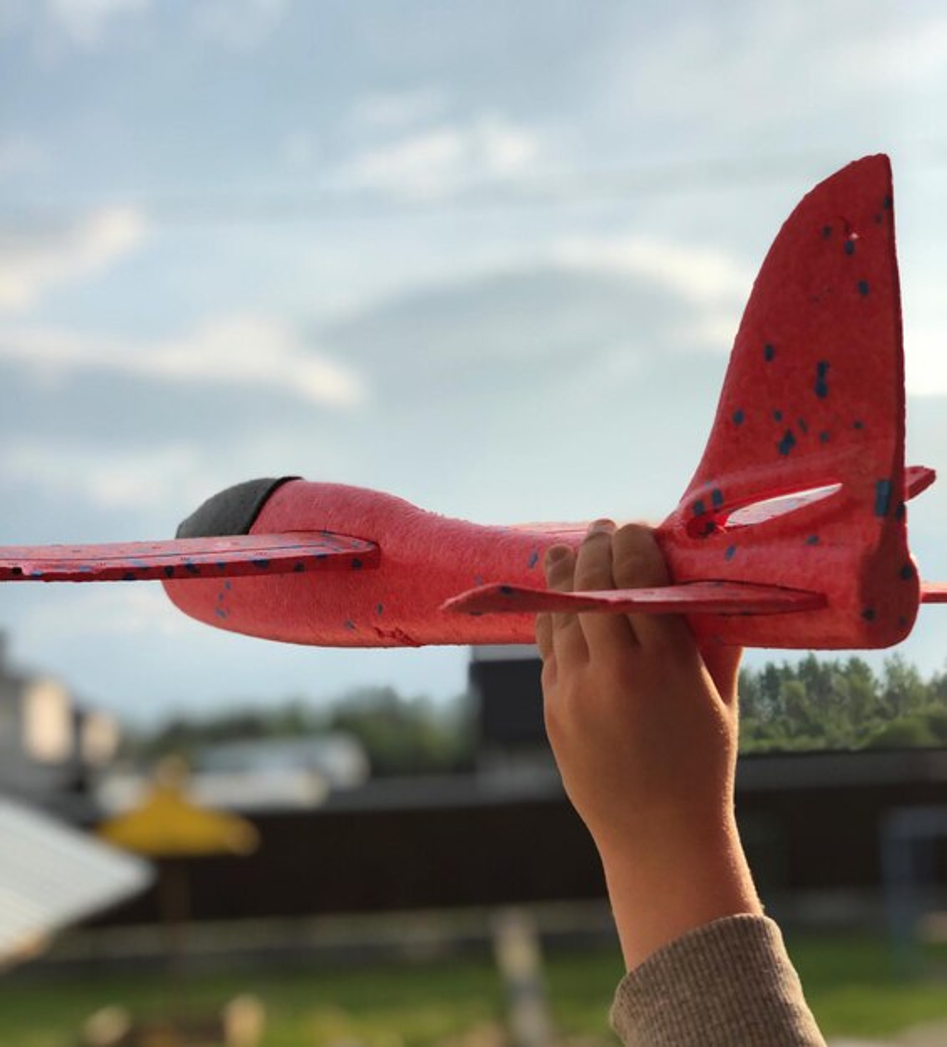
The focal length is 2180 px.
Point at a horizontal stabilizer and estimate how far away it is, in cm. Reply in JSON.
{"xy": [641, 599], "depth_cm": 62.7}
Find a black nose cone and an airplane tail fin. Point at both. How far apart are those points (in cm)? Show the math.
Black nose cone: at (230, 510), depth ≈ 87.4 cm
Airplane tail fin: at (813, 434), depth ≈ 67.7 cm
Gap across the image ≈ 20.5 cm
Depth gap = 87.4 - 67.7 = 19.7 cm
Straight-line distance = √(gap across the image² + depth gap²) = √(20.5² + 19.7²) = 28.4 cm
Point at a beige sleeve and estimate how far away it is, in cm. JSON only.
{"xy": [716, 992], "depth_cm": 67.4}
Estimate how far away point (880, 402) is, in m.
0.657
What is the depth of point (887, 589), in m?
0.653
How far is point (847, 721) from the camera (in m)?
0.794
